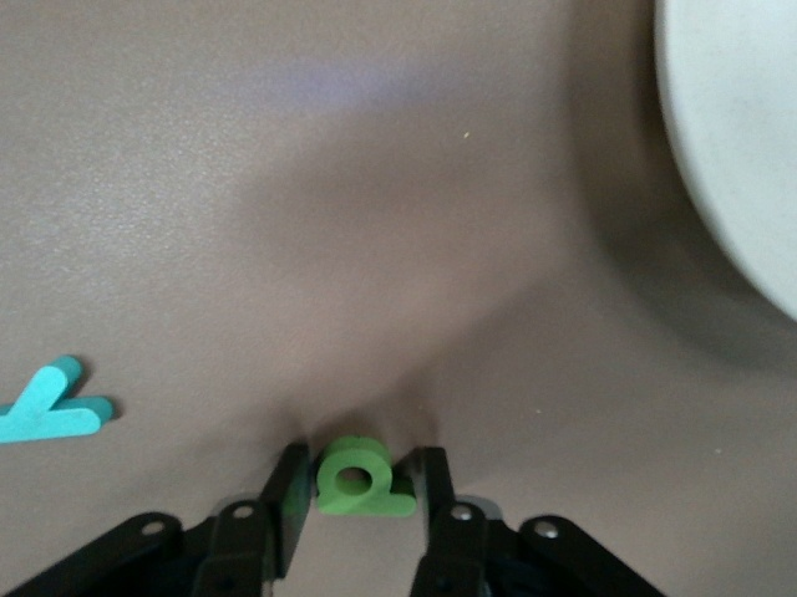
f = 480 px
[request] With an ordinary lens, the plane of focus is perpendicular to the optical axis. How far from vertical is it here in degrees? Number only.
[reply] 76
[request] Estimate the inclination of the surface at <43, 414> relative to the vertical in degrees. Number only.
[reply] 87
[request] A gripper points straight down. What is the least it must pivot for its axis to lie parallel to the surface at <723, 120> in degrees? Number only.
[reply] 75
